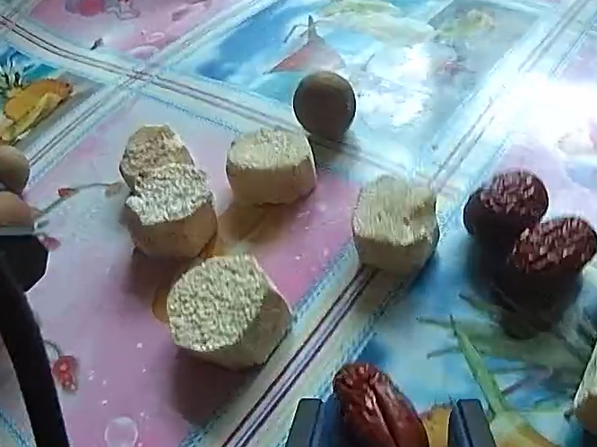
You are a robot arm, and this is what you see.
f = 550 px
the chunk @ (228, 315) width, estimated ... 28 millimetres
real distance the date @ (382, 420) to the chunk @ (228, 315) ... 44 millimetres
